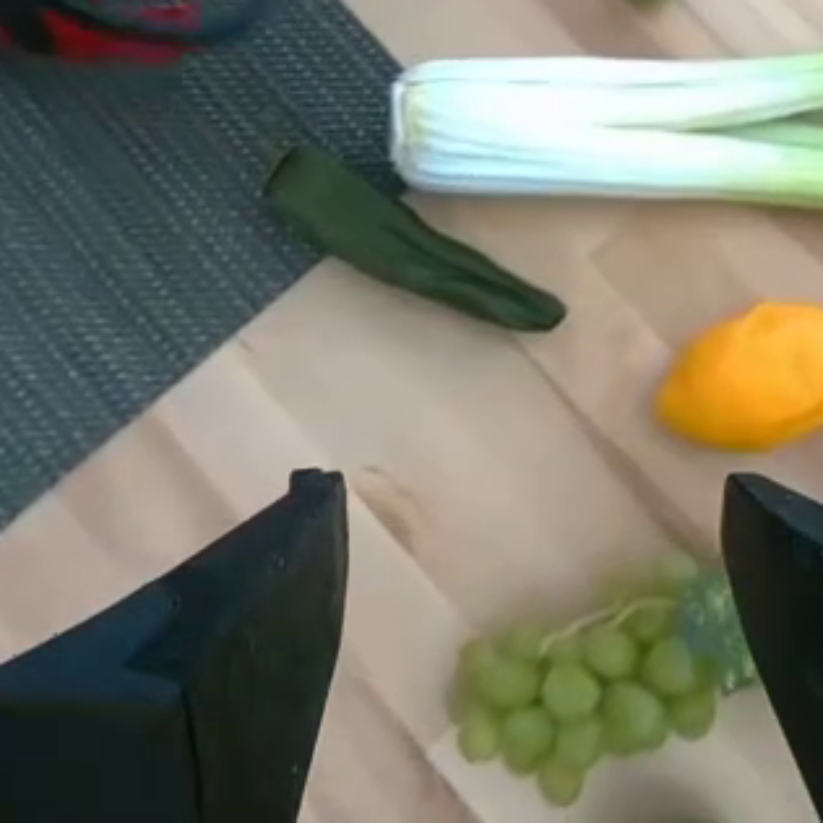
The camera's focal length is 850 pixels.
In the camera image, which one lacks the other on its right side: the leek or the dark green pepper at (397, 238)?

the leek

Wiping the photo from its right edge toward its left edge, which gets reached sooner, the lemon or the dark green pepper at (397, 238)?

the lemon

